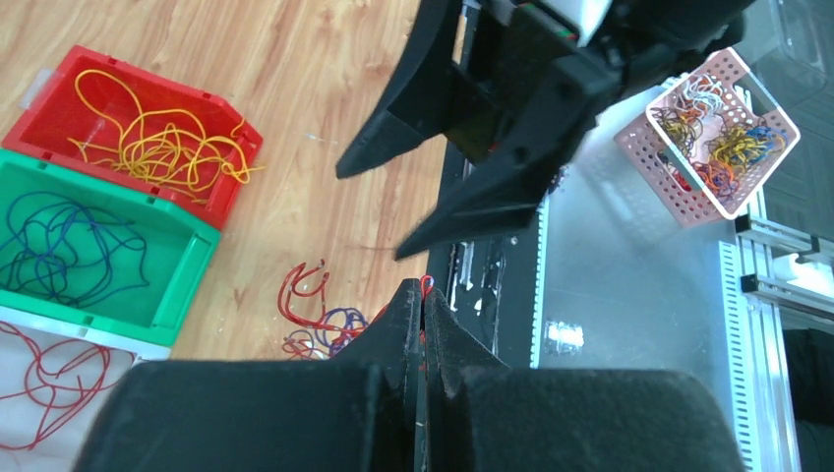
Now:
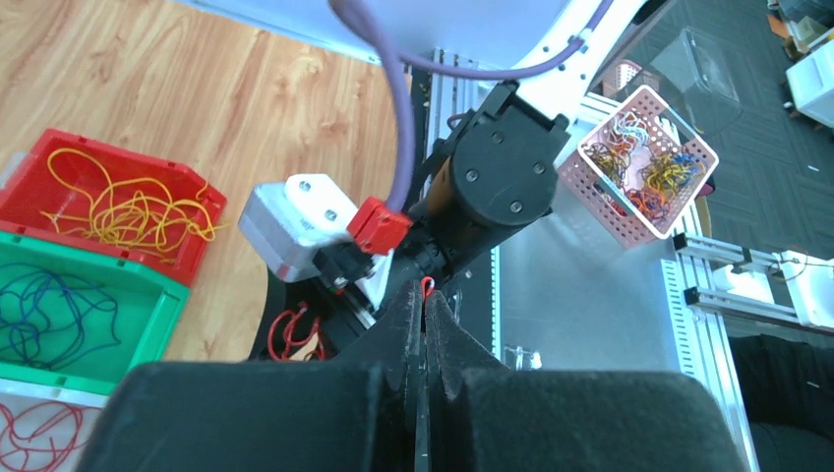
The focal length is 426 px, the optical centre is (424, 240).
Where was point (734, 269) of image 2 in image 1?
[798, 259]
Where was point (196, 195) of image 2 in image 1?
[231, 132]
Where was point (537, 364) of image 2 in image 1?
[579, 341]
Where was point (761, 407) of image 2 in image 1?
[803, 405]
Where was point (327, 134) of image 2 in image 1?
[372, 76]
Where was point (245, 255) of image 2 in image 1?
[279, 201]
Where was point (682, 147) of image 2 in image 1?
[758, 118]
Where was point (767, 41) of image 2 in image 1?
out of view
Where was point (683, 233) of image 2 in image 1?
[746, 215]
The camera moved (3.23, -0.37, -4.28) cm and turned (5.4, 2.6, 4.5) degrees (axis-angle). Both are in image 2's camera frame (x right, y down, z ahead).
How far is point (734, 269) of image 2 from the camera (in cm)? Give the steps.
Match in image 1: (798, 259)
Lens distortion: small
With the camera's turn undone = (798, 259) rotated by (-5.4, -2.6, -4.5) degrees = (769, 270)
Parallax in x = 769 - 734 = 35 px
Pixels from centre = 769 - 424 = 345 px
Depth = (focal length * move right - pixels from centre * move ahead) / parallax = (426 * 3.23 - 345 * (-4.28)) / 35 = (1375.98 - (-1476.6)) / 35 = 2852.58 / 35 = 81.5 cm
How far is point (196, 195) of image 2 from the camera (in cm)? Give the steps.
Match in image 1: (231, 132)
Lens distortion: small
With the camera's turn undone = (231, 132) rotated by (-5.4, -2.6, -4.5) degrees = (204, 188)
Parallax in x = 204 - 196 = 8 px, too small to triangulate
Estimated depth ~ 49.0 cm
